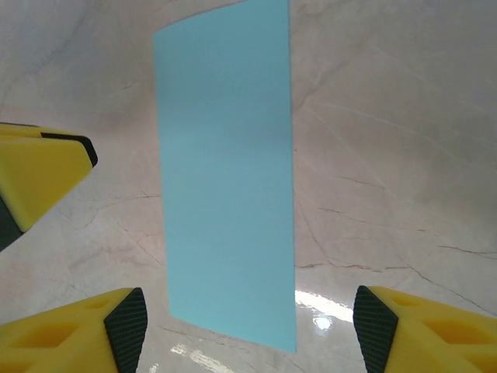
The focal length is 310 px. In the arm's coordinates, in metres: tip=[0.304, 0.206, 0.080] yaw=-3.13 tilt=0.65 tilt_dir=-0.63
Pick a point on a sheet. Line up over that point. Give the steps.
Sheet: pixel (227, 171)
Spot straight below the gripper: (322, 246)
Gap right in the image ~ -0.058 m
Gap up in the image ~ 0.038 m
Image right, in the arm's axes = (cos(yaw), sin(yaw)) = (cos(-3.13), sin(-3.13)) = (-1.000, -0.012)
Image up, in the arm's axes = (-sin(yaw), cos(yaw)) = (0.012, -1.000)
Move = gap right * image right + gap up * image up = -0.058 * (-1.000, -0.012) + 0.038 * (0.012, -1.000) = (0.058, -0.037) m
New position = tip + move = (0.304, 0.206) + (0.058, -0.037) = (0.362, 0.169) m
Distance to move = sqrt(0.058**2 + (-0.037)**2) = 0.069 m
Lined up to begin with (within 0.02 m)? 0.069 >= 0.02, so no
